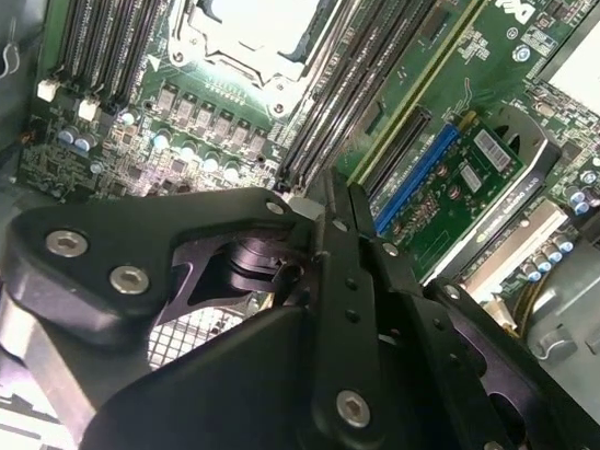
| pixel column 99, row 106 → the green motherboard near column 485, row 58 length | 0.196 m. |
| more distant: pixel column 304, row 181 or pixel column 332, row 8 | Pixel column 304, row 181. |
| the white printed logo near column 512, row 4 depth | 0.198 m. |
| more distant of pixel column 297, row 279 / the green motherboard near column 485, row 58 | The green motherboard near column 485, row 58. |
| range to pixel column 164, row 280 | 0.078 m. |
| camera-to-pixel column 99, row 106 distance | 0.220 m. |
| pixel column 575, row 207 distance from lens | 0.250 m. |
